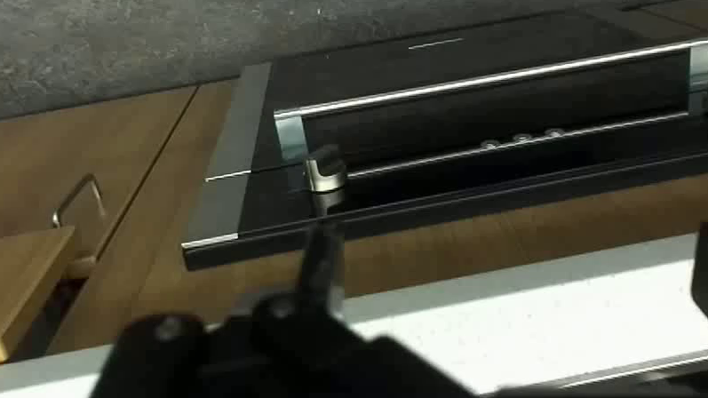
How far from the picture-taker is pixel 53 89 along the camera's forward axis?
1268 millimetres

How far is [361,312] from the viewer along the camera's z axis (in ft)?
1.322

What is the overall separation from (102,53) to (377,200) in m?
0.896

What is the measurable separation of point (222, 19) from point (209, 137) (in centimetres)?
44.0

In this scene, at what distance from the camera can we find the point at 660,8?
43.72 inches

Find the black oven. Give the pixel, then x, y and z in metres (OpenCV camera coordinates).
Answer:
(476,181), at (0.103, -0.015, 0.542)

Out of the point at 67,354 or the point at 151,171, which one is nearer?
the point at 67,354

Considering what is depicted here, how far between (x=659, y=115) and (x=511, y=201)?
19.4cm

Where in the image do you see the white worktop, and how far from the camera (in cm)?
(459, 346), 40.4 cm

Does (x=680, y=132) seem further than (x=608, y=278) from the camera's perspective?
Yes

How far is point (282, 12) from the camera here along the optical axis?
1.217 meters

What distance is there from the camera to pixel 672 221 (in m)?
0.471

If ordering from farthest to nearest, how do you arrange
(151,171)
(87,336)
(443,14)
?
(443,14) > (151,171) > (87,336)

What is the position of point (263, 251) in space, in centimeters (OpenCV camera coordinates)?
(-7.3, 4.2, 53.5)

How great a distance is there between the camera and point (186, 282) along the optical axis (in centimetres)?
52.6

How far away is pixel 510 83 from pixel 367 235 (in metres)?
0.245

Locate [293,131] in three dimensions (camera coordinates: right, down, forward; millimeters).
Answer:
(-61, -69, 659)

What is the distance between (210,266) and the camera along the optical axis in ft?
1.762

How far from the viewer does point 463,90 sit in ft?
2.160
